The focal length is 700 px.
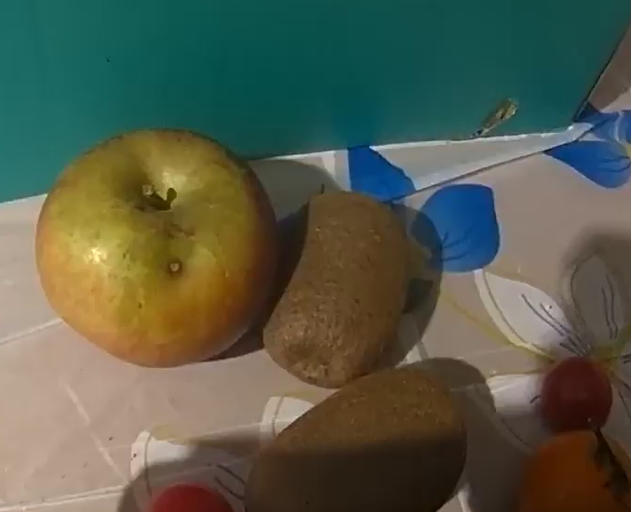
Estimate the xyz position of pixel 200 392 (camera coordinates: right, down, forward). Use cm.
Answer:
(-3.6, 4.3, 21.5)

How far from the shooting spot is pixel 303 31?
218 millimetres

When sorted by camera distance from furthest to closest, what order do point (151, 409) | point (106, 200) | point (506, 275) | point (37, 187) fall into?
1. point (506, 275)
2. point (37, 187)
3. point (151, 409)
4. point (106, 200)

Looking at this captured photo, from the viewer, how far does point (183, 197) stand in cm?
19.0

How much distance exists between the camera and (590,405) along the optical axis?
22.2cm

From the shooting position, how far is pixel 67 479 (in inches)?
7.51

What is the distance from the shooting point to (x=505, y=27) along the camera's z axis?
0.243 m

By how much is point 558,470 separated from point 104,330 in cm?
13.9

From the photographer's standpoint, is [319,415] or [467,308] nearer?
[319,415]

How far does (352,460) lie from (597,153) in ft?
0.701

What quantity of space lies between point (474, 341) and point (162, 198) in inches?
4.85

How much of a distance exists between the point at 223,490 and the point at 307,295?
2.51 inches

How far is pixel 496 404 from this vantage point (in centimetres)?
23.5

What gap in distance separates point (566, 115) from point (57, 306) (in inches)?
9.49

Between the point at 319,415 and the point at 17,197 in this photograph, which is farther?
the point at 17,197

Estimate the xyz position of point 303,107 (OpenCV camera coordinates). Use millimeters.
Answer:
(-3, -54, 251)

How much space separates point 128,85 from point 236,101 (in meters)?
0.040

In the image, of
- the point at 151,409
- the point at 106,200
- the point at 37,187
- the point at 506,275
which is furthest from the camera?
the point at 506,275

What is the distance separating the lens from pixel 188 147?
0.196m

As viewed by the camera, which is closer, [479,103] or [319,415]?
[319,415]

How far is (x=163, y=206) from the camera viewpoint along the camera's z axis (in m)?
0.186

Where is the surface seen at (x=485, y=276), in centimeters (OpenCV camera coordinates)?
(6.6, 0.6, 26.3)

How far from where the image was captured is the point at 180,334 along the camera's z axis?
0.600 feet
